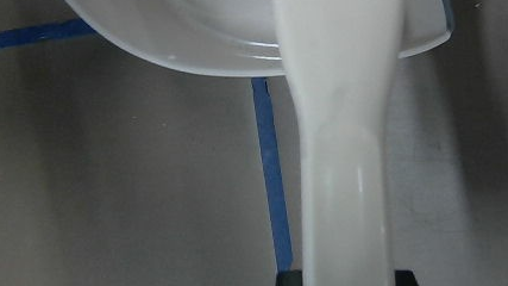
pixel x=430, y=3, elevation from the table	1.6 cm.
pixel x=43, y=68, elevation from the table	0.0 cm.
